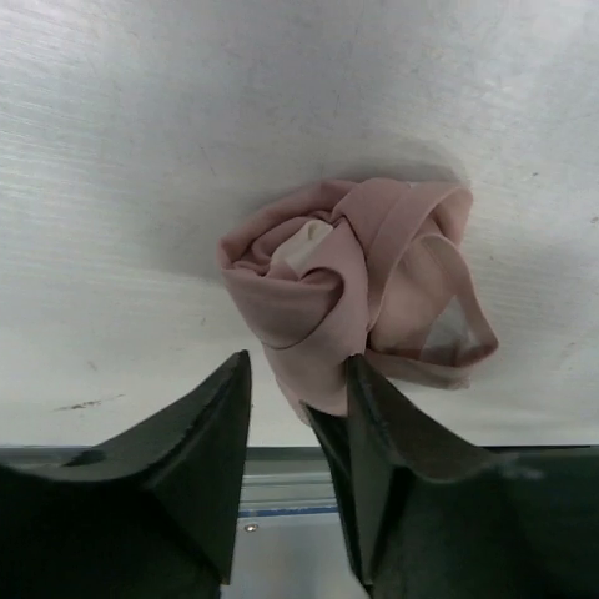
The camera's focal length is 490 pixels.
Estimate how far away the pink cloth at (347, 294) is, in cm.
14.4
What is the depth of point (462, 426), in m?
0.28
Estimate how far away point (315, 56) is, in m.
0.11
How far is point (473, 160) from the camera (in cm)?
14.0
